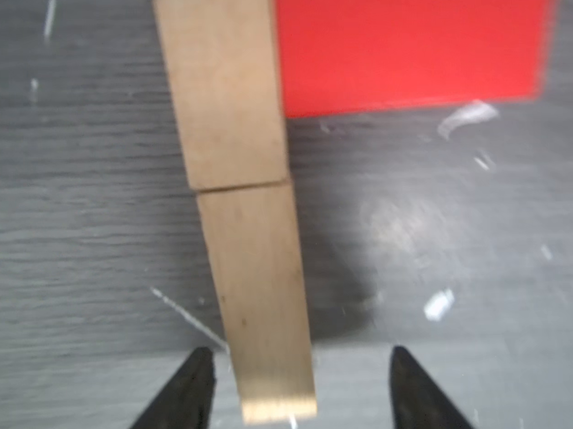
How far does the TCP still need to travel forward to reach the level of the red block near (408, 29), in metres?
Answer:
0.013 metres
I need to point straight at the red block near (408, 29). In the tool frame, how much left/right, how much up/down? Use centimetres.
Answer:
2.5 centimetres to the right; 8.8 centimetres up
